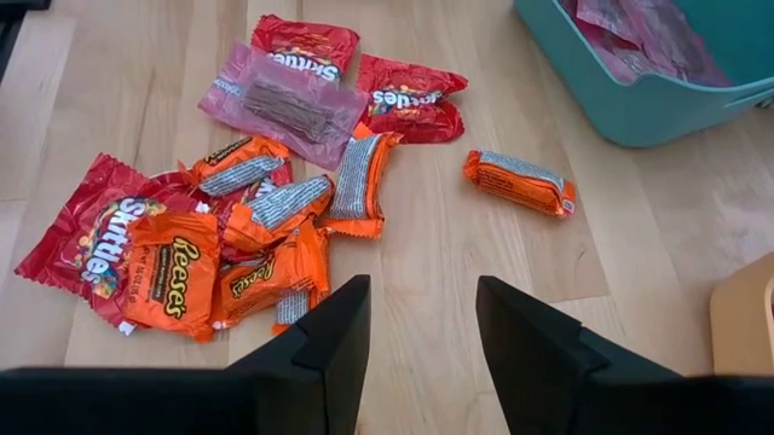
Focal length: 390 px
**Question:** If someone pokes the right side of the red pack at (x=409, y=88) from the camera's perspective, does it slide closer or farther with respect to the pink packet at (x=275, y=102)?
**Answer:** closer

**Question:** Which direction, left or right in the image, do you nudge the red pack to move it farther from the pink packet at (x=275, y=102)?
**Answer:** right

